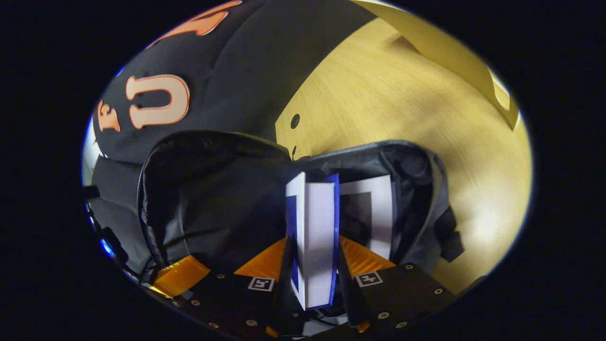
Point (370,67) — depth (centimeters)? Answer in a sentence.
The z-distance from the camera to point (370,67) is 22.0 centimetres.

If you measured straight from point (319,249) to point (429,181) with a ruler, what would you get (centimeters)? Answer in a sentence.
As the crow flies, point (319,249) to point (429,181) is 15.2 centimetres.

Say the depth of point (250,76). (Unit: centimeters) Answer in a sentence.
Relative to the camera, point (250,76) sits at a depth of 36.7 centimetres.

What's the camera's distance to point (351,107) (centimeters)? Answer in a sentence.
From the lens, point (351,107) is about 27.6 centimetres away.

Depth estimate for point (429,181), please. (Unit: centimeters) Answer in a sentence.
Measured from the camera, point (429,181) is 13.5 centimetres away.

